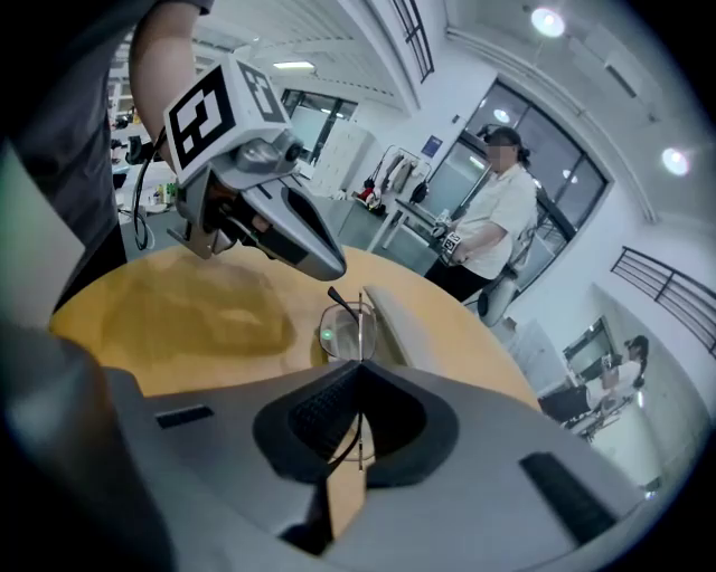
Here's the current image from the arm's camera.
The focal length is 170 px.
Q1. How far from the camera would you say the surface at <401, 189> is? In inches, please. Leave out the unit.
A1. 124.3

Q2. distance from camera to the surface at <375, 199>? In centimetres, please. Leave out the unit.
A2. 329.9

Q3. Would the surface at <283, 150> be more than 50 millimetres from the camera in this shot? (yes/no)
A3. yes

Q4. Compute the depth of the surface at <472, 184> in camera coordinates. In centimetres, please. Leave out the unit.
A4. 282.0

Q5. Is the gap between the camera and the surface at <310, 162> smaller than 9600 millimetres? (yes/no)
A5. yes

